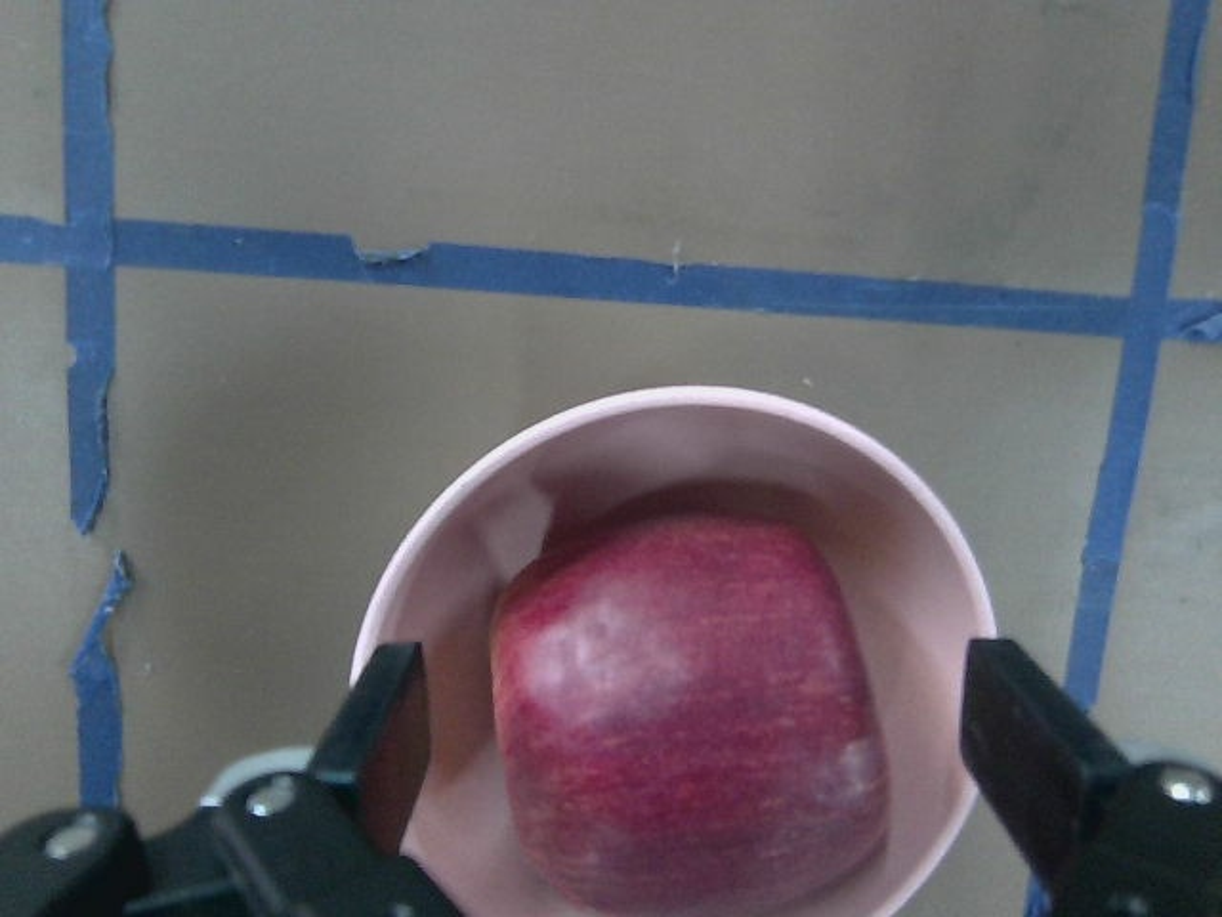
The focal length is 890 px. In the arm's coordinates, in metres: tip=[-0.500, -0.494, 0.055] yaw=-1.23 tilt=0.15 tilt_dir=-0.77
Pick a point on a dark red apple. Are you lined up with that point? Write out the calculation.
Dark red apple: pixel (688, 707)
Where the gripper would land: (690, 671)
Error right in the image ~ -0.002 m
Error up in the image ~ -0.003 m
Image right, in the arm's axes = (cos(yaw), sin(yaw)) = (cos(-1.23), sin(-1.23)) = (0.334, -0.942)
Image up, in the arm's axes = (-sin(yaw), cos(yaw)) = (0.942, 0.334)
Move = error right * image right + error up * image up = -0.002 * (0.334, -0.942) + (-0.003) * (0.942, 0.334) = (-0.003, 0.001) m
Goal = tip + move = (-0.500, -0.494) + (-0.003, 0.001) = (-0.503, -0.493) m
Distance to move = sqrt((-0.003)**2 + 0.001**2) = 0.003 m
Lined up (within 0.02 m)? 0.003 < 0.02, so yes
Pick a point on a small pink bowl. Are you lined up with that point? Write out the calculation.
Small pink bowl: pixel (461, 514)
Where the gripper would land: (690, 671)
Error right in the image ~ -0.041 m
Error up in the image ~ 0.025 m
Image right, in the arm's axes = (cos(yaw), sin(yaw)) = (cos(-1.23), sin(-1.23)) = (0.334, -0.942)
Image up, in the arm's axes = (-sin(yaw), cos(yaw)) = (0.942, 0.334)
Move = error right * image right + error up * image up = -0.041 * (0.334, -0.942) + 0.025 * (0.942, 0.334) = (0.010, 0.047) m
Goal = tip + move = (-0.500, -0.494) + (0.010, 0.047) = (-0.490, -0.447) m
Distance to move = sqrt(0.010**2 + 0.047**2) = 0.048 m
Lined up (within 0.02 m)? 0.048 >= 0.02, so no
